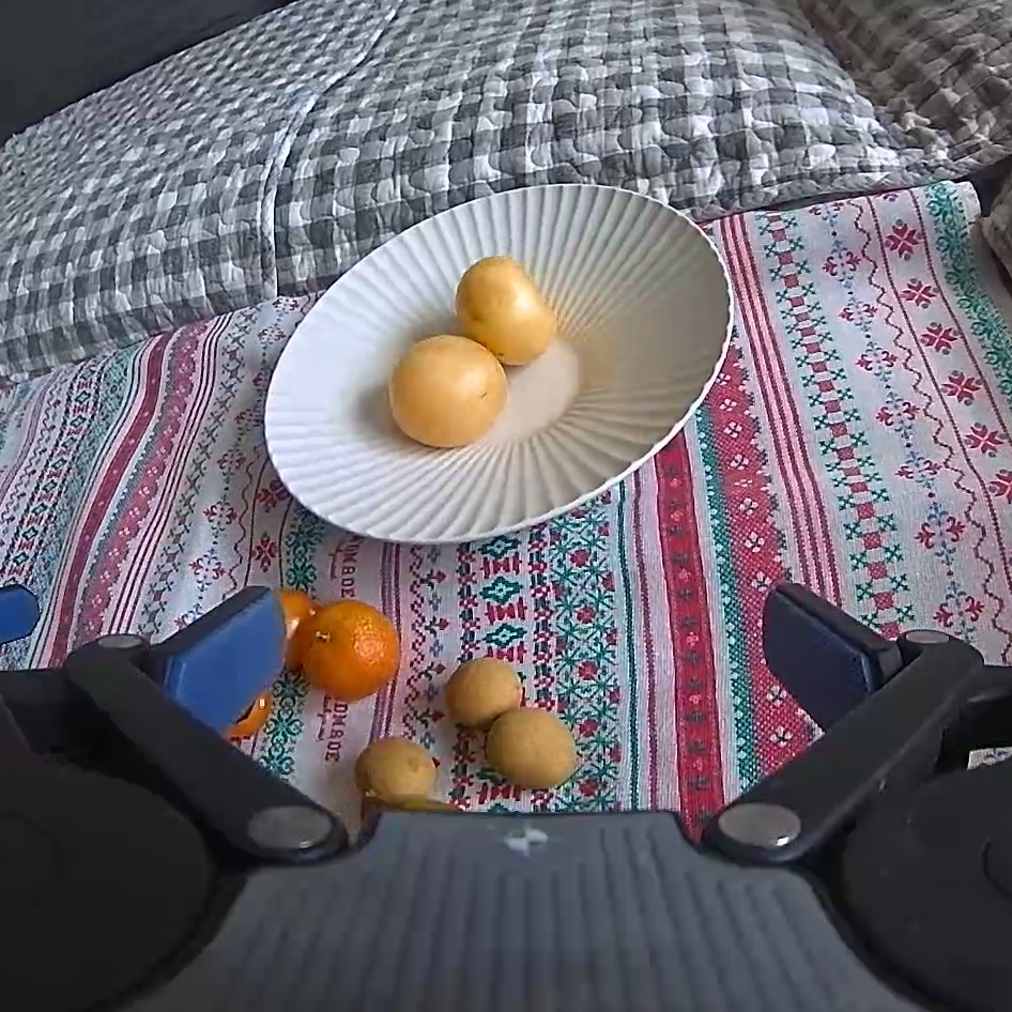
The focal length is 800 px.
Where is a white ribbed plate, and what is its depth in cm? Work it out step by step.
Pixel: (638, 282)
Edge pixels: (280, 477), (717, 250)
Size in the image = sqrt((717 - 280)^2 + (477 - 250)^2) = 492 px
Real size: about 20.6 cm
Depth = focal length * real size / size in the image = 800 * 20.6 / 492 = 33.5 cm
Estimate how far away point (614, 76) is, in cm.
42.7
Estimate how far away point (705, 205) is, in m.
0.38
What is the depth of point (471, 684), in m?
0.25
